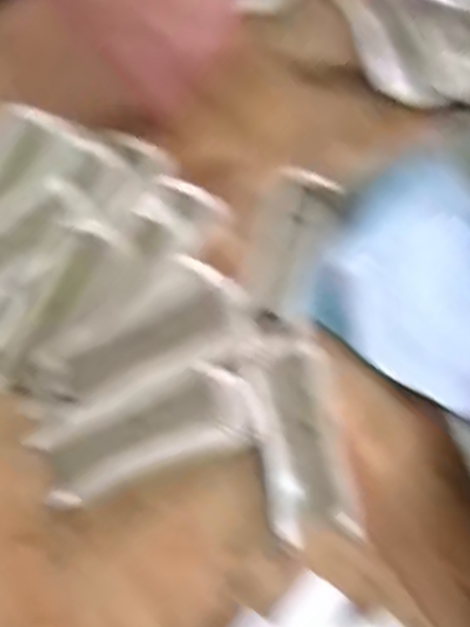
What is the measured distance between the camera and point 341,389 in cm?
44.7

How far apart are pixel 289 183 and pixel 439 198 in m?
0.094

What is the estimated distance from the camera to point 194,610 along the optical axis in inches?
15.28

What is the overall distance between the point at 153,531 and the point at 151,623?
5.3 cm

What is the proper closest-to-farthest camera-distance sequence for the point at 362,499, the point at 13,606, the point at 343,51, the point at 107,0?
1. the point at 13,606
2. the point at 362,499
3. the point at 107,0
4. the point at 343,51

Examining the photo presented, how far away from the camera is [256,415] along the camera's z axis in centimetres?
42.5

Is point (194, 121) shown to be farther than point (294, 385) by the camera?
Yes

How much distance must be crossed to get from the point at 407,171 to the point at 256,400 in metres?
0.183

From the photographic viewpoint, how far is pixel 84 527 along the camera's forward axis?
401 mm

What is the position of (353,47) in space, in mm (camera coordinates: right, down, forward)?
(75, -172, 545)

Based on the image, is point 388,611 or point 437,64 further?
point 437,64

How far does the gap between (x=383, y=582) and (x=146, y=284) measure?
216 mm

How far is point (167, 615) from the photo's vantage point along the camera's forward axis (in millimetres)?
387

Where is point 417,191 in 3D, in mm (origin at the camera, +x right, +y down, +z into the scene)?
(111, -72, 502)

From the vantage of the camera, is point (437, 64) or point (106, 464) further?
point (437, 64)

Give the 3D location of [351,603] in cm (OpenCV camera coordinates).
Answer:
(6.5, 16.0, 39.1)

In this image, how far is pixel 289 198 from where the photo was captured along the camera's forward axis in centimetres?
49.7

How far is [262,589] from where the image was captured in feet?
1.292

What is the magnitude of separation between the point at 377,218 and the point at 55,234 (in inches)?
7.91

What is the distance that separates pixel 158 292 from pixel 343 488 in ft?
0.510

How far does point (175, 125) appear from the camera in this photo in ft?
1.643

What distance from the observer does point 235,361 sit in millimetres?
430

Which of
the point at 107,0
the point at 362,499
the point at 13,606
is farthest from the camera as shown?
the point at 107,0
